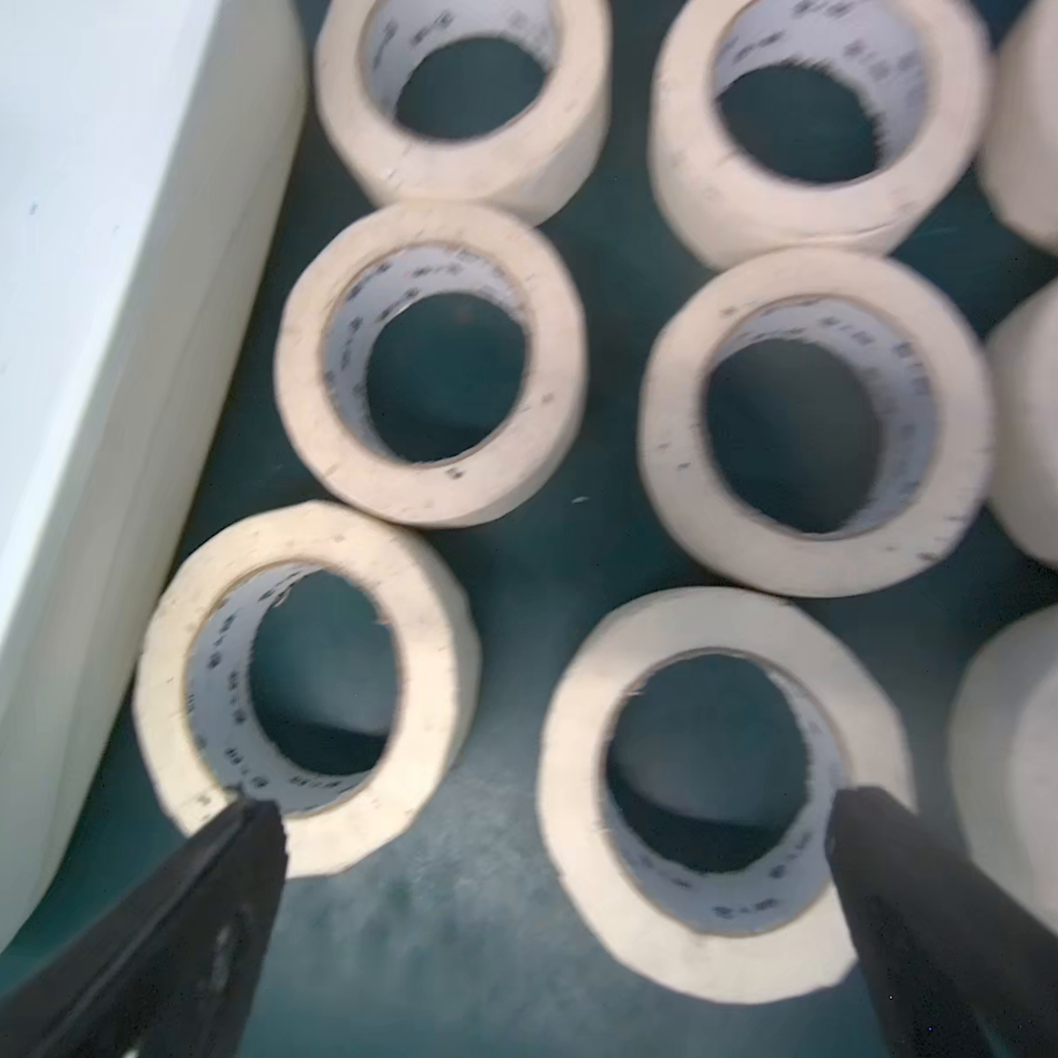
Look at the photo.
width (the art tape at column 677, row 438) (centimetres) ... 12
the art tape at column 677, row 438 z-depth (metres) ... 0.21
